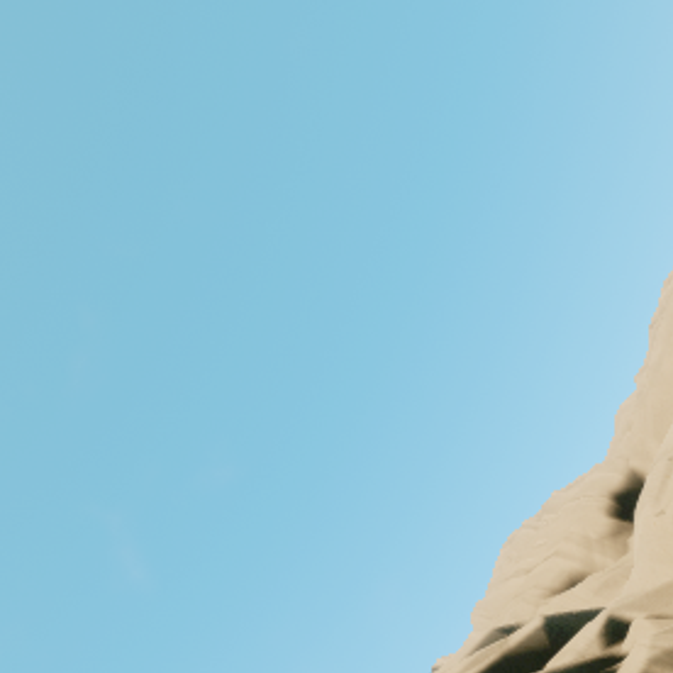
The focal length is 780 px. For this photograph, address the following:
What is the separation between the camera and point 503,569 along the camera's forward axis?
30804 millimetres

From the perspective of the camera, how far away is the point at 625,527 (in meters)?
26.7

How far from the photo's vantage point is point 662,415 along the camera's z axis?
87.1 feet

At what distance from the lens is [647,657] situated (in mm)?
10506

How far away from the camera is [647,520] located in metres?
14.3

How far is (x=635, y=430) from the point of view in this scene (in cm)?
2926

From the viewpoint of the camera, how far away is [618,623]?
12989 mm

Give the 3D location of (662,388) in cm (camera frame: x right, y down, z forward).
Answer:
(1048, 203, 2650)

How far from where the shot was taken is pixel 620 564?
23804 millimetres

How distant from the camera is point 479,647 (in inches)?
585
